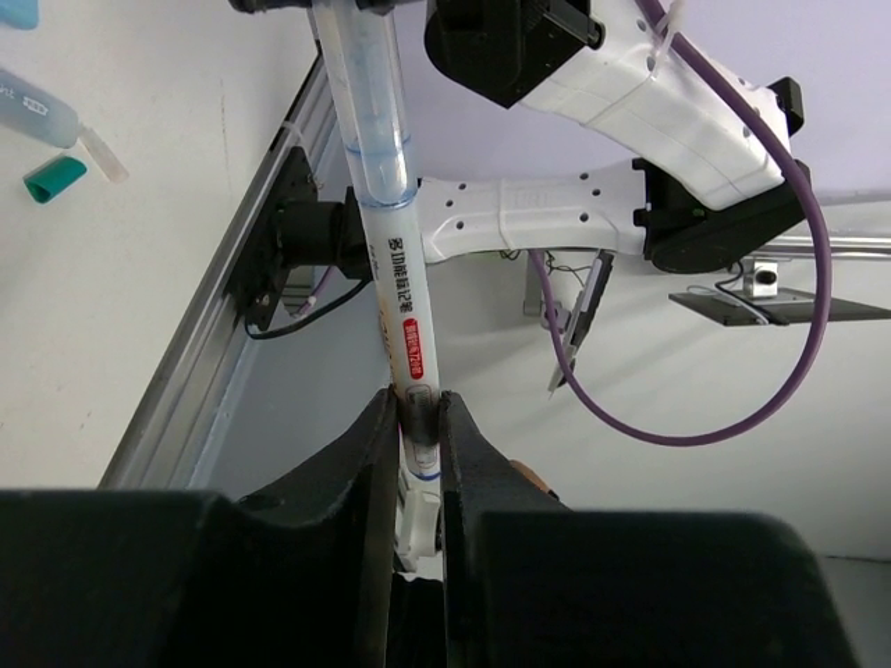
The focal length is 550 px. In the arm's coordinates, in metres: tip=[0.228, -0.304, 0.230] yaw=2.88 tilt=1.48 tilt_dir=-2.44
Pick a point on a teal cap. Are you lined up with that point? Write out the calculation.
Teal cap: pixel (57, 174)
Spot straight below the gripper: left of the picture
Offset right in the picture ≈ 0.090 m
Offset up in the picture ≈ 0.110 m
Picture right, in the arm's axes = (cos(yaw), sin(yaw)) = (cos(2.88), sin(2.88)) = (-0.966, 0.259)
Picture up, in the arm's axes = (-sin(yaw), cos(yaw)) = (-0.259, -0.966)
Move = offset right × picture right + offset up × picture up = 0.090 × (-0.966, 0.259) + 0.110 × (-0.259, -0.966) = (-0.115, -0.083) m
Target = tip + move = (0.228, -0.304) + (-0.115, -0.083) = (0.113, -0.387) m
Distance to move = √((-0.115)² + (-0.083)²) = 0.142 m
Lined up (within 0.02 m)? 0.142 ≥ 0.02, so no
